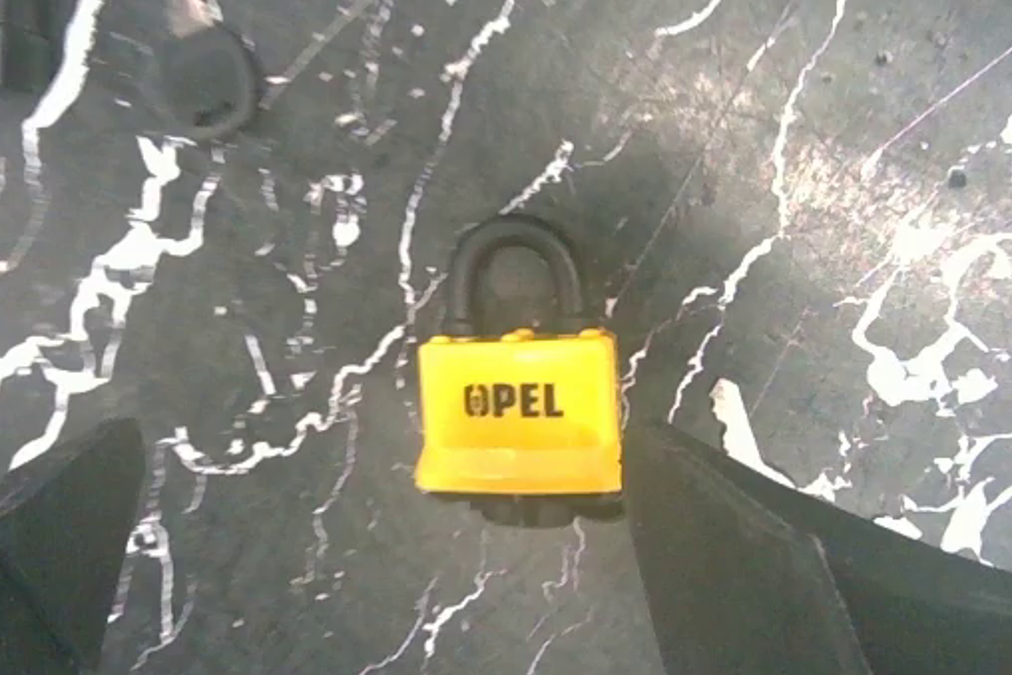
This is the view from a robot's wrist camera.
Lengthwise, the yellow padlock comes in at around 2 inches.
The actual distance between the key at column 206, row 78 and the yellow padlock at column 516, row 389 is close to 3 inches.
